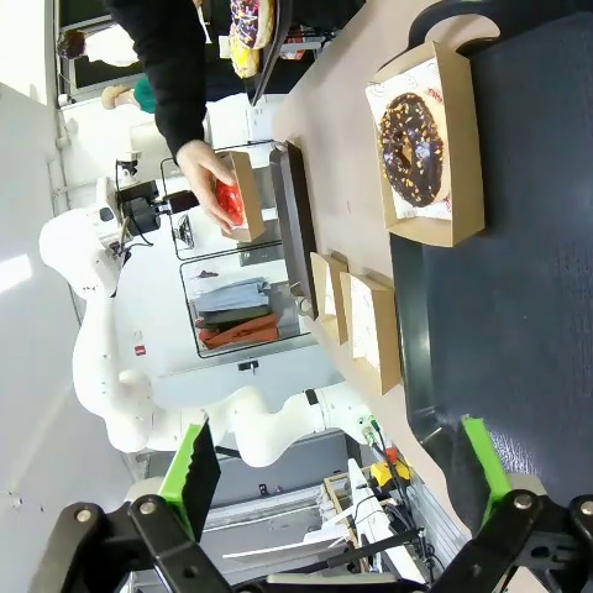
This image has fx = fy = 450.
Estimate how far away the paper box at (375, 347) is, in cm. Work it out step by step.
True size ~ 14.8 cm
Edges: (366, 278), (382, 392)
Size in the image = sqrt((382 - 366)**2 + (392 - 278)**2) = 115 px
Depth = focal length * true size / size in the image = 450 * 14.8 / 115 = 57.9 cm
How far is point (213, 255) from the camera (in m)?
4.49
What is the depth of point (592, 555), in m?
0.07
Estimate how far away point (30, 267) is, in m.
2.96
